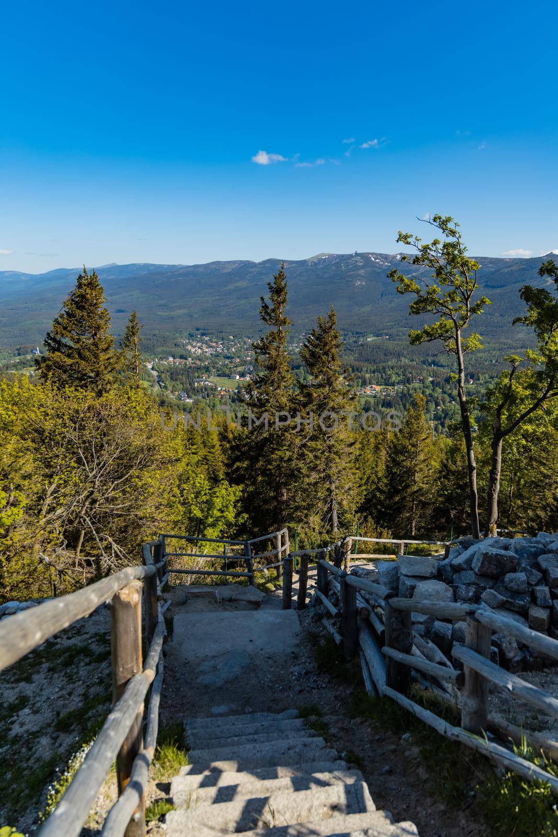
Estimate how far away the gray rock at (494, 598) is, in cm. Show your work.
Edges: (482, 593), (502, 606)
True size ≈ 33.2 cm
Apparent size = √((502 - 482)² + (606 - 593)²) = 24 px
Focal length ≈ 460 px
Depth = focal length · true size / apparent size = 460 · 33.2 / 24 = 636.3 cm
